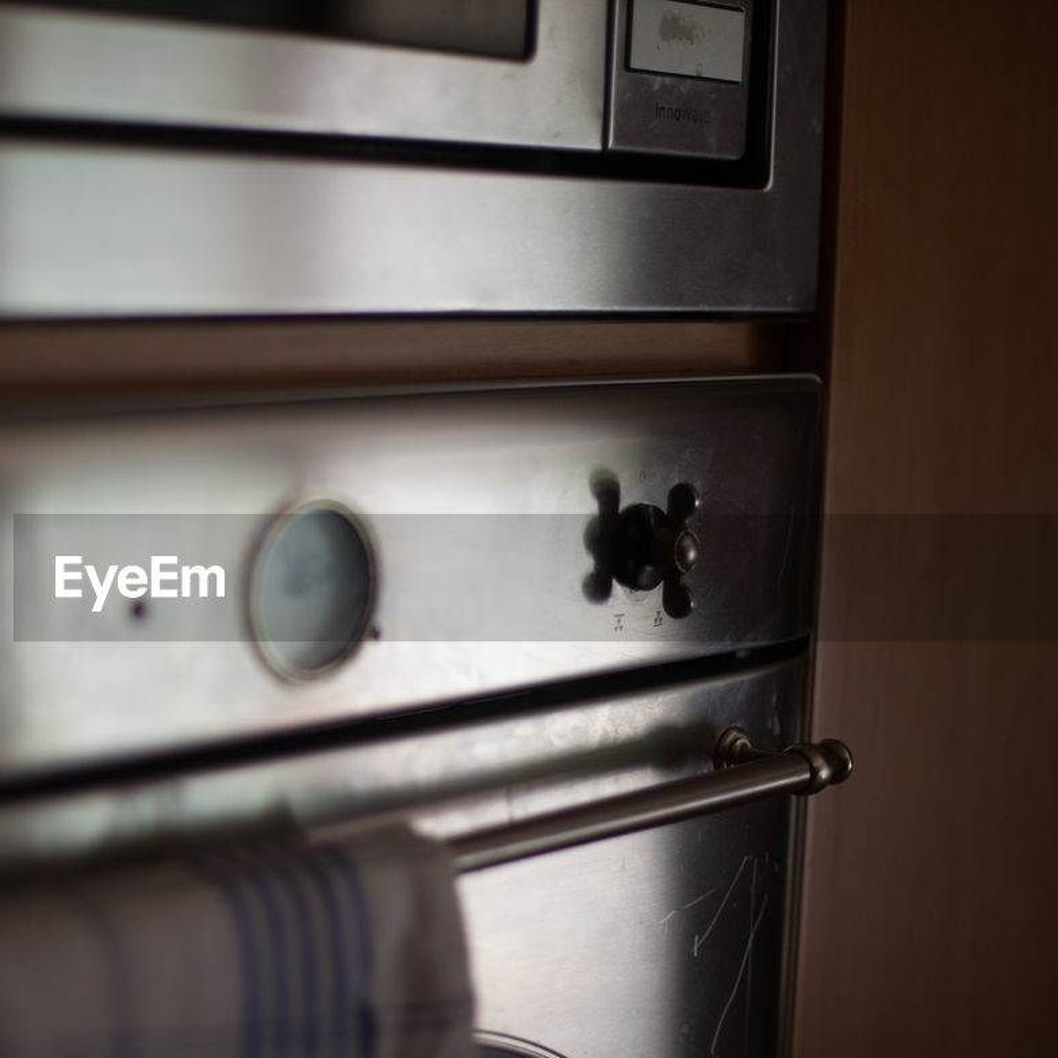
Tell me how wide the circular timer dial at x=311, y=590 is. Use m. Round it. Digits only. 0.07
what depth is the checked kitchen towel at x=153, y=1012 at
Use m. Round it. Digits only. 0.69
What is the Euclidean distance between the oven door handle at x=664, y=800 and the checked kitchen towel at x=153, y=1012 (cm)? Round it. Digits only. 27
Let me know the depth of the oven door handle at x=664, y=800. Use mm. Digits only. 839
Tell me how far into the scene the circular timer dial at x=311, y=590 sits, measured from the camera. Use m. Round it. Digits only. 0.77
